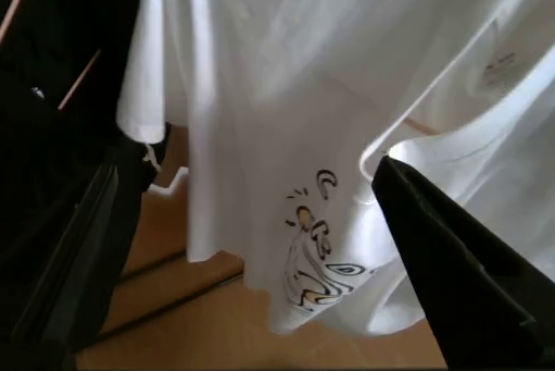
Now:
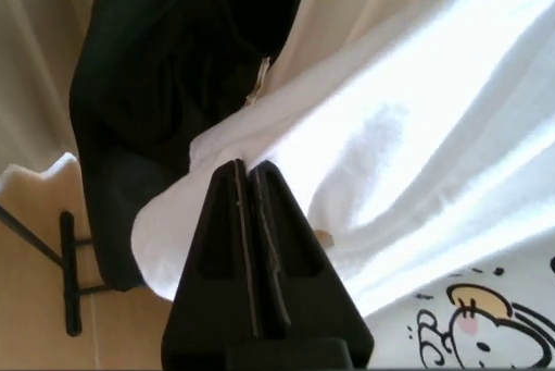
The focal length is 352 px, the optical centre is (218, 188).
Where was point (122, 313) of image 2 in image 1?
[114, 362]
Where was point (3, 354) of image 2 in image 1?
out of view
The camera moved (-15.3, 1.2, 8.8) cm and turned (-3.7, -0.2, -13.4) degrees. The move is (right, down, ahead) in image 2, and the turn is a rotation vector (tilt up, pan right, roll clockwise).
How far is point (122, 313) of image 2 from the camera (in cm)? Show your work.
Match in image 1: (114, 362)
Lens distortion: small
Corrected for the turn = (114, 362) rotated by (3.7, 0.2, 13.4) degrees = (84, 307)
Shift in x = 84 − 122 = -38 px
Pixels from centre = 84 − 218 = -134 px
Depth = (focal length × move right − pixels from centre × move ahead) / shift = (352 × (-15.3) − (-134) × 8.8) / (-38) = (-5385.6 − (-1179.2)) / (-38) = -4206.4 / (-38) = 110.7 cm
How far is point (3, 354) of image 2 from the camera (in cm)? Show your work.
Match in image 1: out of view, so can't triangulate
Depth by eye ≈ 102.8 cm
